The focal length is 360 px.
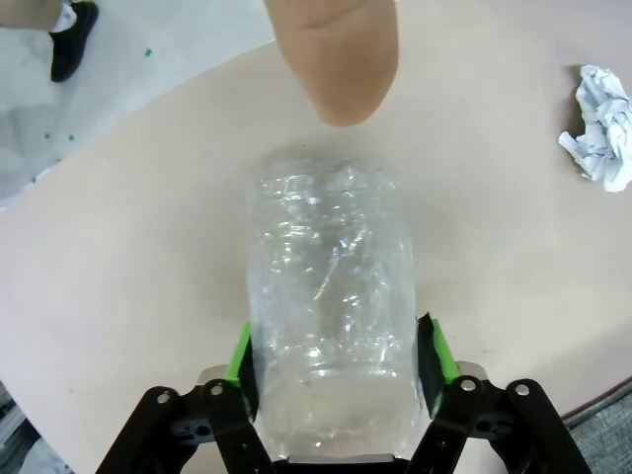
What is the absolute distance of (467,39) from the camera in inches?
5.33

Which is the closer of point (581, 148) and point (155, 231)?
point (581, 148)

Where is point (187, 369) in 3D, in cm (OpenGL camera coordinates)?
(-8.1, -7.9, -20.2)

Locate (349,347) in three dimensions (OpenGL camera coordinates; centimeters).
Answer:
(1.2, -4.0, -13.3)

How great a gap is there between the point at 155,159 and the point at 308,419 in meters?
0.139

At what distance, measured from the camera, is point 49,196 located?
17.4cm

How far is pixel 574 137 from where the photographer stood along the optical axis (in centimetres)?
14.4

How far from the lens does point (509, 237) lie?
0.534ft

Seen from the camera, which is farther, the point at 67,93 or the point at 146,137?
the point at 67,93

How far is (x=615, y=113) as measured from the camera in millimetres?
109

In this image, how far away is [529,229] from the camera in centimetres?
16.0

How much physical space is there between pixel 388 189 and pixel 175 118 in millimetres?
106

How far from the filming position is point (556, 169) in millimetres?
150

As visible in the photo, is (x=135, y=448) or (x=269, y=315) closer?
(x=135, y=448)

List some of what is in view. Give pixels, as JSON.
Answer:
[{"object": "crushed clear bottle", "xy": [331, 296]}]

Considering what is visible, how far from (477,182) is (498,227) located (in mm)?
26

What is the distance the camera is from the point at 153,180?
0.545 ft

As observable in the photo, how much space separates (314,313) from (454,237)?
0.079 m
